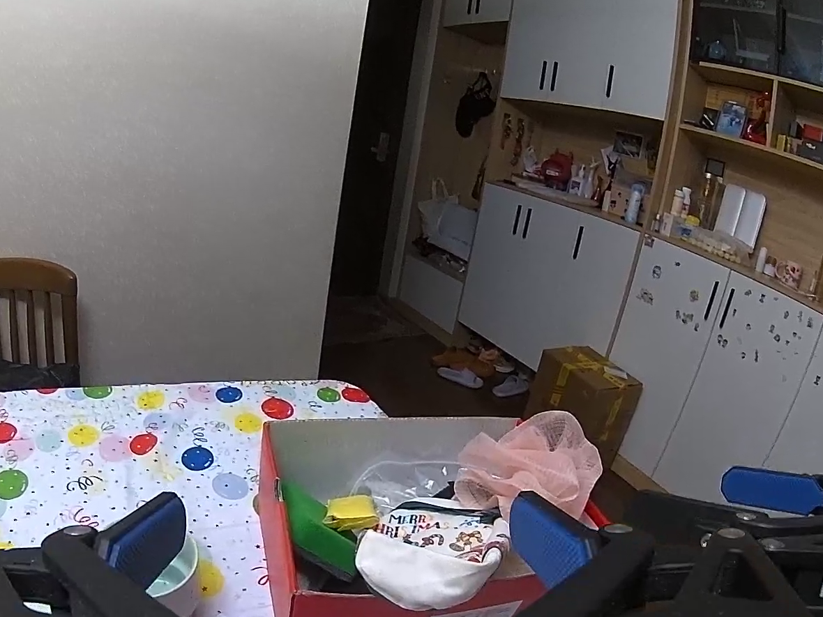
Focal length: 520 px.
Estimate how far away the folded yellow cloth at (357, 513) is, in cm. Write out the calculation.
Physical span ~ 4.3 cm
Opposite edges: (325, 513), (378, 513)
Span in pixels = 378 - 325 = 53 px
Distance from the camera = focal length * physical span / span in pixels = 520 * 4.3 / 53 = 42.2 cm
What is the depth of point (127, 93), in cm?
105.8
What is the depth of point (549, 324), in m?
2.291
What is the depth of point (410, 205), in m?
3.182
